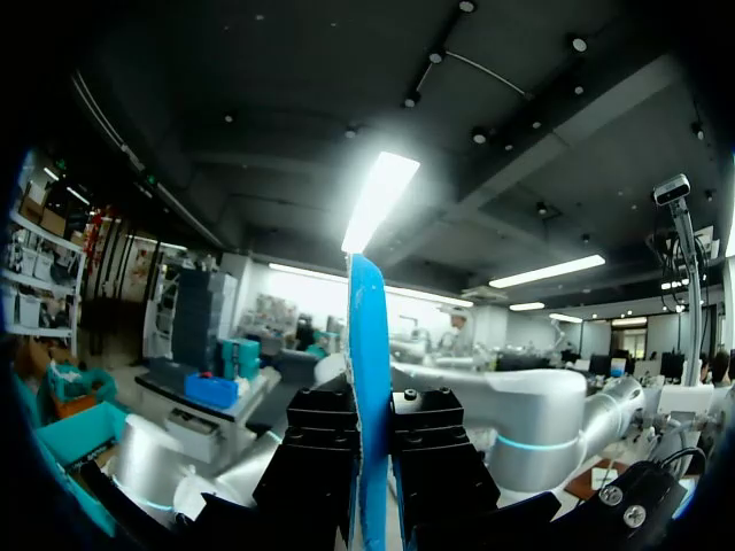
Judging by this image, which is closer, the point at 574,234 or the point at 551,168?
the point at 551,168

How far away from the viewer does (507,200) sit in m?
2.543

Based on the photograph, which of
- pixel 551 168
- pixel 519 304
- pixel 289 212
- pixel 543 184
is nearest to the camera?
pixel 551 168

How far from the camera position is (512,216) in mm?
2682

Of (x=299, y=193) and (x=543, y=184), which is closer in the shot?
(x=543, y=184)

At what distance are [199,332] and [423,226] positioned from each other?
286.5cm

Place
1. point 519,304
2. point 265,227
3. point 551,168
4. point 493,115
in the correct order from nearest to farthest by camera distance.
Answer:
point 493,115 → point 551,168 → point 265,227 → point 519,304

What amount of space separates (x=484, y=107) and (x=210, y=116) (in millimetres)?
2800

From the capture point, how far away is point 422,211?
3152mm

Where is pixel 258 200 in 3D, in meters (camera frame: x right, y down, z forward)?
(-1.986, -1.406, 3.663)

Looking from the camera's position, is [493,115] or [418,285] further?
[418,285]

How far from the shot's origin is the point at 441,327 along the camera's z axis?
17.870ft

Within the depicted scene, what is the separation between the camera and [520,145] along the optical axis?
1379 millimetres

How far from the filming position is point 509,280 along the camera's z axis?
12.146 ft

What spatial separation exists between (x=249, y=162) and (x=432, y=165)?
2.199 metres

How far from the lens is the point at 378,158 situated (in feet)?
5.407

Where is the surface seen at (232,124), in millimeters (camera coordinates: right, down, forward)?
(-1615, -1791, 1968)

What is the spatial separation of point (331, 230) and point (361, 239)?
131.9 centimetres

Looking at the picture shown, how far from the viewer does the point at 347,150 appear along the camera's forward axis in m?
2.362

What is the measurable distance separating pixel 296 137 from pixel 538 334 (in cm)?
675.7

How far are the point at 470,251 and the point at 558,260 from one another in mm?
1631

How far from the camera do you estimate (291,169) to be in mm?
2605

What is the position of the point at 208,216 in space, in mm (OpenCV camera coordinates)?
(-3035, -1203, 3557)
